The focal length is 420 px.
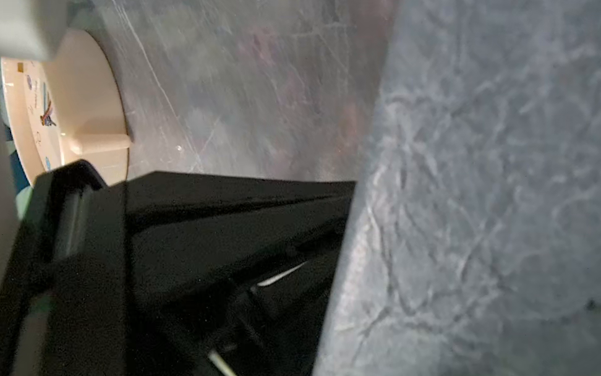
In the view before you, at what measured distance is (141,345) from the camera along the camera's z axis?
8.5cm

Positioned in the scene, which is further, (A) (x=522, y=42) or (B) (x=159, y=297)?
(B) (x=159, y=297)

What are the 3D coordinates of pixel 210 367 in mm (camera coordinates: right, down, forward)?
(-20, 39, 100)

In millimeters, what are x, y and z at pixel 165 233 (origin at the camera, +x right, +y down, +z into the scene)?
(-30, 10, 105)

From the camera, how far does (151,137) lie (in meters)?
0.299

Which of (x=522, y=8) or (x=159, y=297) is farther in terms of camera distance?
(x=159, y=297)

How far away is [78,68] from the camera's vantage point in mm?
317

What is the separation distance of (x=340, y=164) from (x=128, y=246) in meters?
0.092

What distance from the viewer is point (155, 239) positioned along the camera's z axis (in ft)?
0.340

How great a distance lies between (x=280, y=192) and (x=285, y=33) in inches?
3.69

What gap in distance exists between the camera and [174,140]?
0.275 metres

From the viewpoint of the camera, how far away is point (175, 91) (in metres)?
0.264

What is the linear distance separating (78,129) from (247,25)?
0.158 meters

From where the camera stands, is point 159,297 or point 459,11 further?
point 159,297

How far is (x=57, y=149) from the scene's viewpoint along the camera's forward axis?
324mm

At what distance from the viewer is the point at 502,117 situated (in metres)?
0.056

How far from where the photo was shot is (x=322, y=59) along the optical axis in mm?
173

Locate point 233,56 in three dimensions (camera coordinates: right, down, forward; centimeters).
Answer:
(-2.9, -5.8, 21.7)

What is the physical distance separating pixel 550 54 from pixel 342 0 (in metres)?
0.120

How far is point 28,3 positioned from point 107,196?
5.8 centimetres
